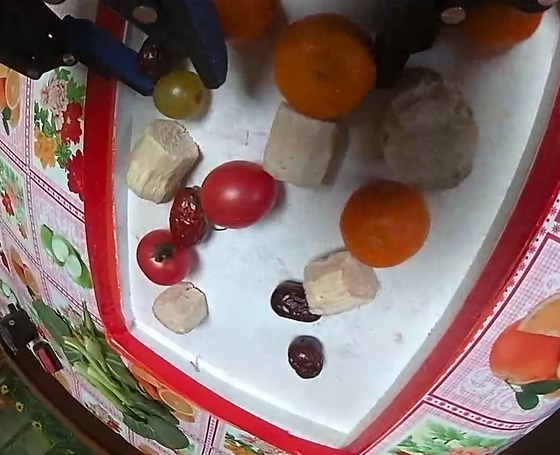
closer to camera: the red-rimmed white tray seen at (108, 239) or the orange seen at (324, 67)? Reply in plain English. It's the orange.
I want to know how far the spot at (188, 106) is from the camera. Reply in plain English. About 13.8 cm from the camera.
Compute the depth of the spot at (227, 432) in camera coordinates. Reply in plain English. About 28.7 cm from the camera.
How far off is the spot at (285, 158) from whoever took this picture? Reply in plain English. It's 12.1 cm away.
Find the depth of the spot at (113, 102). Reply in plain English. Around 15.9 cm.
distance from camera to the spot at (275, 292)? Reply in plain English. 16.4 cm.
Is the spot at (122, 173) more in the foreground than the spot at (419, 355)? nope
